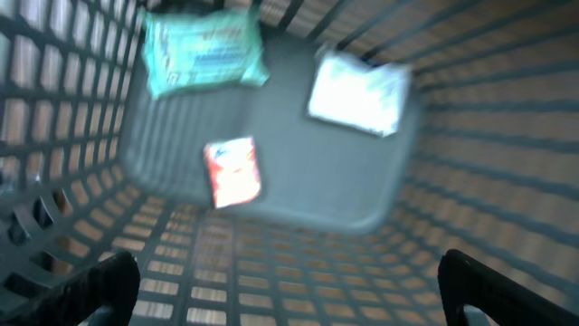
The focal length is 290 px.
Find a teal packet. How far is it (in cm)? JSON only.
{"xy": [202, 50], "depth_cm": 30.0}
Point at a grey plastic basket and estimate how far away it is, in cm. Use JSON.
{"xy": [318, 256], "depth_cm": 31.5}
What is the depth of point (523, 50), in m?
0.25
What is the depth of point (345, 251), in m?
0.34
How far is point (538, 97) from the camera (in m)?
0.25
